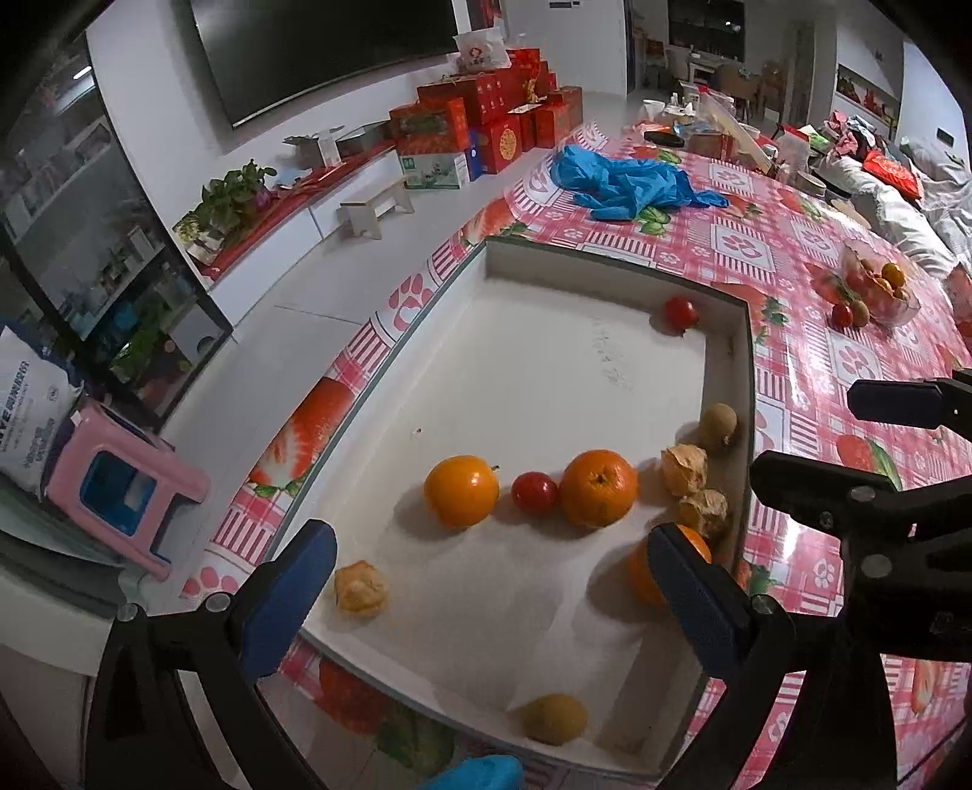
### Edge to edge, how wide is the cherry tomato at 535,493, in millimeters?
roughly 23 mm

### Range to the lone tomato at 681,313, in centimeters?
roughly 23.2 cm

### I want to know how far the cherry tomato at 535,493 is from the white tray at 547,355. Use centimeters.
roughly 10.4 cm

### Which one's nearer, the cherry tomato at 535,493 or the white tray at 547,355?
the cherry tomato

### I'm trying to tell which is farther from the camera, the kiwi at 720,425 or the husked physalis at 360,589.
the kiwi

